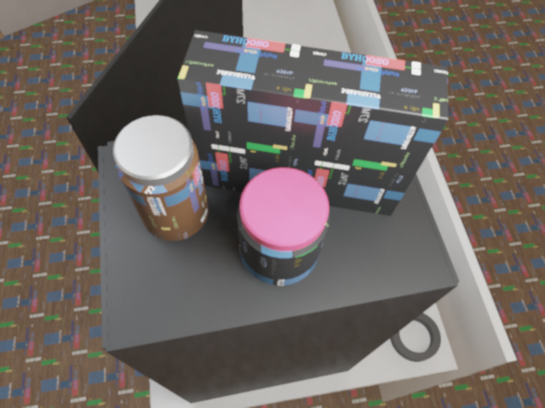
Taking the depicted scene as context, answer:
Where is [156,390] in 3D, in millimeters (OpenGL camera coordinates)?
(-247, -398, -963)

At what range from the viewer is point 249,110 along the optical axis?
37.1 cm

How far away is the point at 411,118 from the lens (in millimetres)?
347

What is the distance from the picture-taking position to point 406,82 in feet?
1.171

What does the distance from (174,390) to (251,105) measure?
21.45 inches

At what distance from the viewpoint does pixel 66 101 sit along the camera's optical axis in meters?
2.436

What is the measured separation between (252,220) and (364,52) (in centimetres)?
125.5

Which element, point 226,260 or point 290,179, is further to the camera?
point 226,260

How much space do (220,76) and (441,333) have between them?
0.902m

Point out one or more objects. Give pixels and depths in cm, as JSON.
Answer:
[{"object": "jar", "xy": [163, 176], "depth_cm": 35.9}, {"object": "box", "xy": [311, 116], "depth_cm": 36.5}]

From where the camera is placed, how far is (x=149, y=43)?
77.7 cm

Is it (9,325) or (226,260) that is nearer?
(226,260)

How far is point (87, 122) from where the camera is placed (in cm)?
68.9

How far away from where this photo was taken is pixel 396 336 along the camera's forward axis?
3.312 feet

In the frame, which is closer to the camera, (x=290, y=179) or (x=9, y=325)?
(x=290, y=179)

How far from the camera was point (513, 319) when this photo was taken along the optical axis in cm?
195.8

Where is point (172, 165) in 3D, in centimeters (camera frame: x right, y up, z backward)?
(-8.0, 3.1, -36.3)

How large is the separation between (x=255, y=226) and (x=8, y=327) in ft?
6.286
